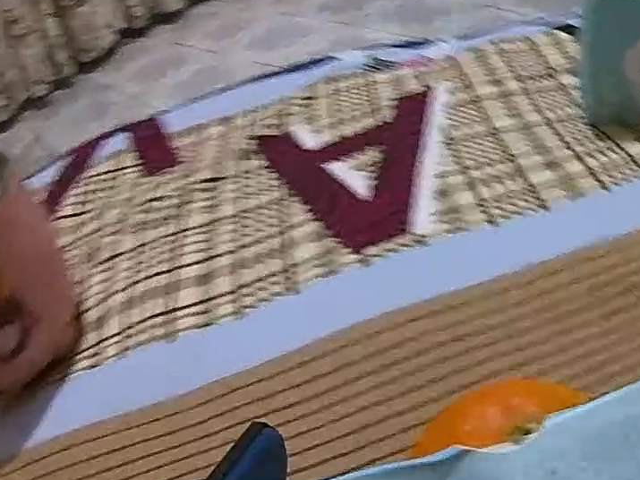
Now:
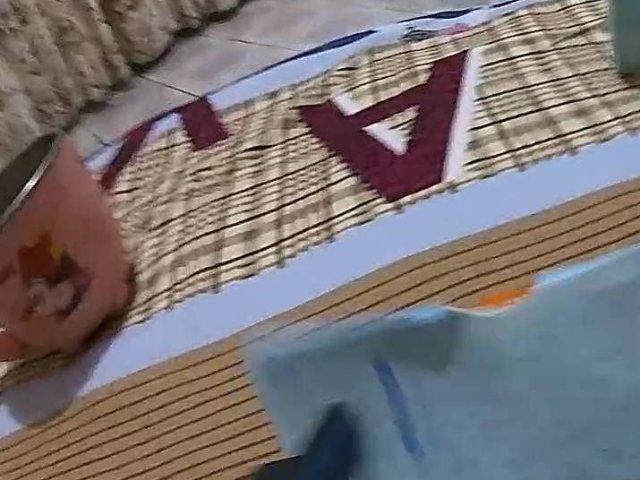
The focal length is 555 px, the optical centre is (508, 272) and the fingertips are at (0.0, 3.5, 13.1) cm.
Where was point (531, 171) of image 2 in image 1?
[502, 226]
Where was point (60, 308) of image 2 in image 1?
[5, 351]
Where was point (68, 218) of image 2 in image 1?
[14, 256]
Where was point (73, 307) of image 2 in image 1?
[19, 351]
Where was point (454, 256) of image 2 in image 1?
[425, 317]
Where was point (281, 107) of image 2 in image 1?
[237, 134]
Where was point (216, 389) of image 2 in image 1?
[171, 452]
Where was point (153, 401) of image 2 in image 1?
[106, 460]
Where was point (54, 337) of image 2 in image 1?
out of view
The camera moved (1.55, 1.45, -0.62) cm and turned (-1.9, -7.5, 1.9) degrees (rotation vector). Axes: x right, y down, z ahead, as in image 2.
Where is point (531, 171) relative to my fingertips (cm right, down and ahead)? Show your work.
Same point in image 1: (502, 226)
Lens distortion: small
Without the rotation = (502, 226) rotated by (1.9, 7.5, -1.9) degrees = (573, 206)
Disparity in x = 573 - 531 = 42 px
Pixels from centre = 573 - 508 = 65 px
Depth = (focal length * move right - pixels from centre * move ahead) / disparity = (555 * 1.55 - 65 * (-0.62)) / 42 = (860.25 - (-40.3)) / 42 = 900.55 / 42 = 21.4 cm
Right of the camera = (x - centre x) * depth / focal length = (531 - 508) * 21.4 / 555 = 0.9 cm
Down from the camera = (y - centre y) * depth / focal length = (171 - 272) * 21.4 / 555 = -3.9 cm
Offset = (right, down, depth) - fingertips = (0.9, -3.9, 21.4) - (0.0, 3.5, 13.1) = (0.9, -7.4, 8.3) cm
Between the fingers? no
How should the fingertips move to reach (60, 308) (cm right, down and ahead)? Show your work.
Same point in image 1: (5, 351)
Lens distortion: too large to triangulate
Depth ≈ 15.7 cm
Right of the camera ≈ -16.8 cm
Down from the camera ≈ 1.3 cm
Offset = (right, down, depth) - fingertips = (-16.8, 1.3, 15.7) - (0.0, 3.5, 13.1) = (-16.8, -2.2, 2.6) cm
Between the fingers? no
